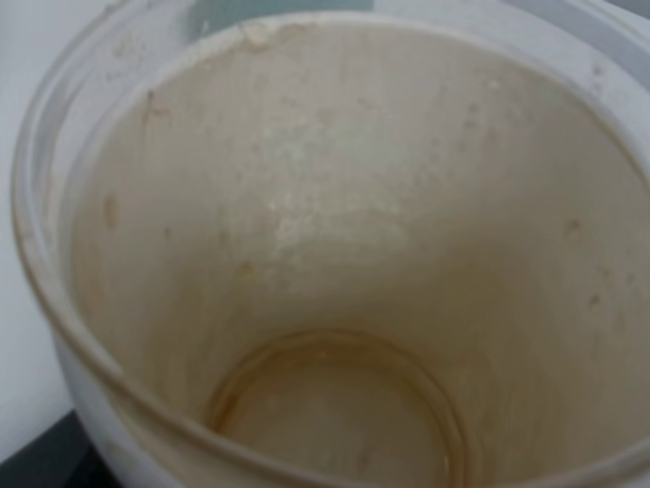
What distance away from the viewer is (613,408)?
0.333 feet

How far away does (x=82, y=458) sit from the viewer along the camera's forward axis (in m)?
0.099

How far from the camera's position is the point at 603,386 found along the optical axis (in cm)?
10.4
